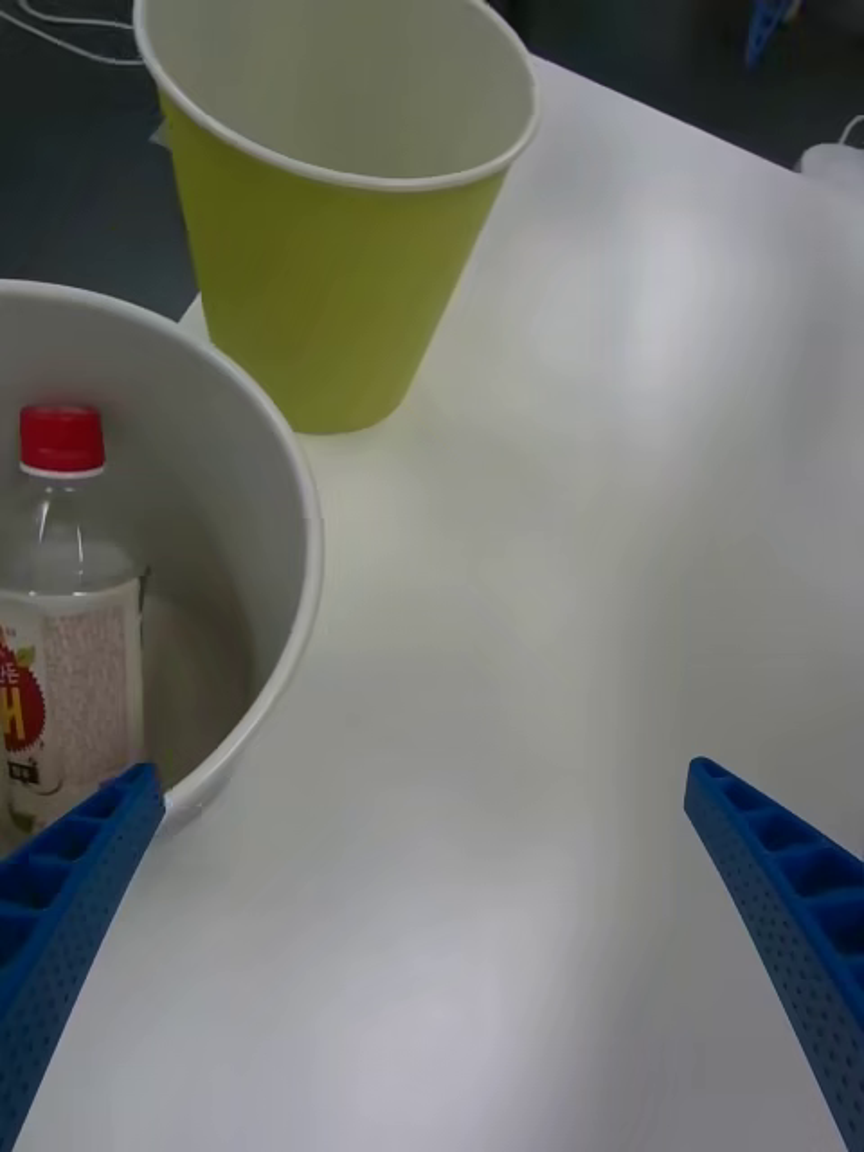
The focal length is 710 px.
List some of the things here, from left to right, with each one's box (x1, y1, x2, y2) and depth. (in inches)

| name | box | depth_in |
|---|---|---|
| plastic bottle | [0, 405, 144, 832] | 11.8 |
| white bucket | [0, 281, 322, 824] | 12.6 |
| yellow-green bucket | [135, 0, 538, 432] | 19.4 |

